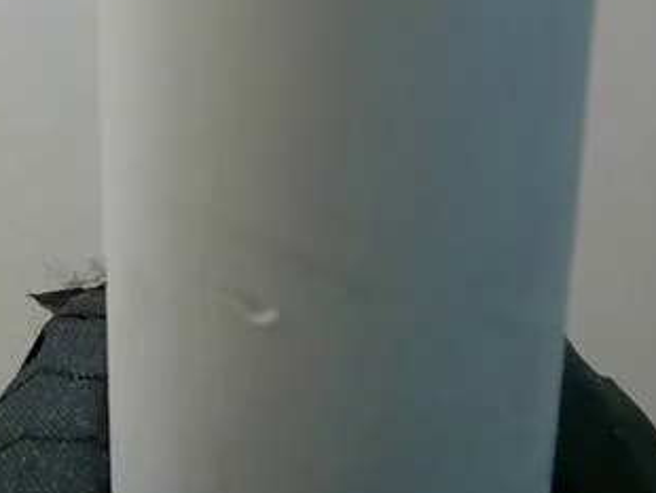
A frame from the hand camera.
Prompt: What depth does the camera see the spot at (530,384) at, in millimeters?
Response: 63 millimeters

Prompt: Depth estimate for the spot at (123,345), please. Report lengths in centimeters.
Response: 6.0 centimeters

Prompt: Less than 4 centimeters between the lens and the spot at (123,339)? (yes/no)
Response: no

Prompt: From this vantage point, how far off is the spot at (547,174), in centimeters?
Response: 6.3 centimeters

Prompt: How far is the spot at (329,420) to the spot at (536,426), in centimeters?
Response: 1.6 centimeters

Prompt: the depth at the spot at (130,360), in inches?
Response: 2.4 inches

